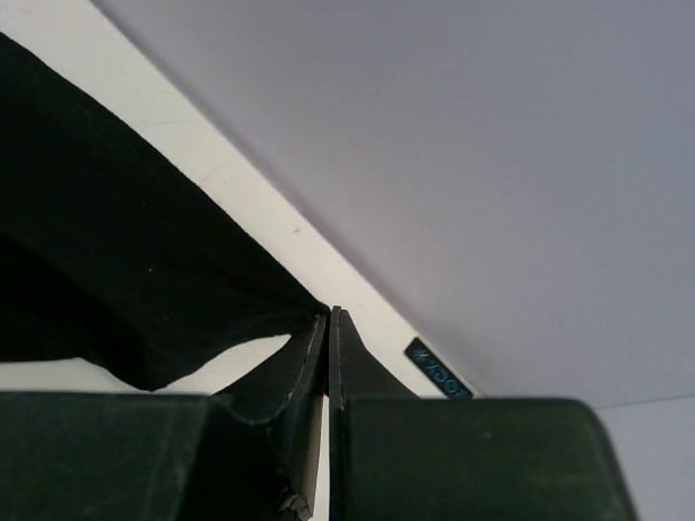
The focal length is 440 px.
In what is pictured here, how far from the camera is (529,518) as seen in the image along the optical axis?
0.091ft

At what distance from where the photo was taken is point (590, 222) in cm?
35.9

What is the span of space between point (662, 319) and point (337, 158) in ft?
1.15

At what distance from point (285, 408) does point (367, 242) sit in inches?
19.58

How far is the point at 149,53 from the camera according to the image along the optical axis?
613 millimetres

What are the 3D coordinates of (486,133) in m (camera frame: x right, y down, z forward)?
(0.116, -0.106, 0.370)

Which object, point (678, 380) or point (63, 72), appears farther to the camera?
point (63, 72)

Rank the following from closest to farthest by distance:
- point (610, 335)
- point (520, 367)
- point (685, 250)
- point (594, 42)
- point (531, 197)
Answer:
1. point (594, 42)
2. point (685, 250)
3. point (531, 197)
4. point (610, 335)
5. point (520, 367)

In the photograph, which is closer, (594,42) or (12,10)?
(594,42)

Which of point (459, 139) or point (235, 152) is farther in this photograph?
point (235, 152)

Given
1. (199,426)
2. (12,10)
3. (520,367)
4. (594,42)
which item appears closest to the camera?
(199,426)

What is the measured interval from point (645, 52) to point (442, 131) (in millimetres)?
160

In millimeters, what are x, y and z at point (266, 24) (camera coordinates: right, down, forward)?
(-83, -239, 451)

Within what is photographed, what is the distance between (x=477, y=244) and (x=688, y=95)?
21.4 cm

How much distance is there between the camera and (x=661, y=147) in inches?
11.62

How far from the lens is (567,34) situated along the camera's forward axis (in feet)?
0.95

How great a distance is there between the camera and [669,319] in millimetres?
366

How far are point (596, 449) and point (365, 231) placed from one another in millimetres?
523

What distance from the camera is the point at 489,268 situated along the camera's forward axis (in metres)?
0.46

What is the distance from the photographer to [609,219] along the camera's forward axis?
0.35 metres

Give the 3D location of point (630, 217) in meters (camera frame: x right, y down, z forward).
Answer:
(0.216, -0.033, 0.336)

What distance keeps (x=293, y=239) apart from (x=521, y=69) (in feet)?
1.13

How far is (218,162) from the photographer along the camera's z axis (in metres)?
0.59
